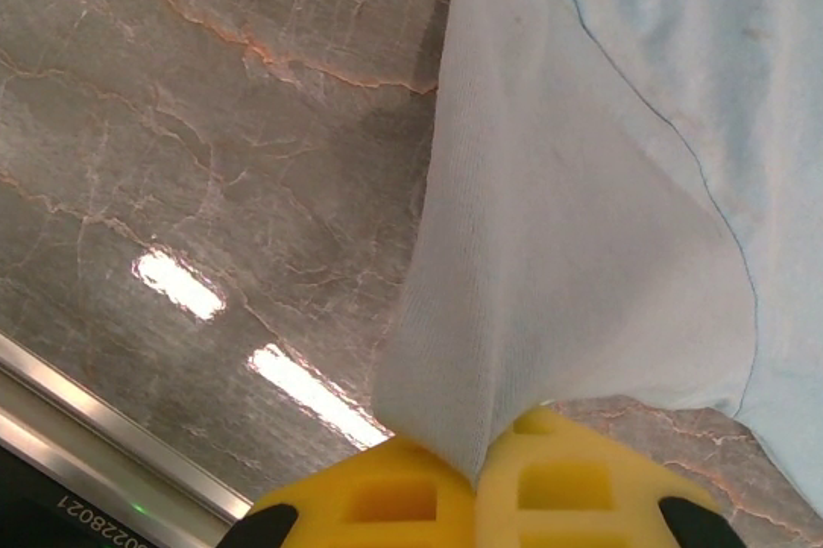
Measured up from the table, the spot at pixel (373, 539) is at 149 mm.
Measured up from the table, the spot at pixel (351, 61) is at 0 mm.
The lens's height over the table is 206 mm.
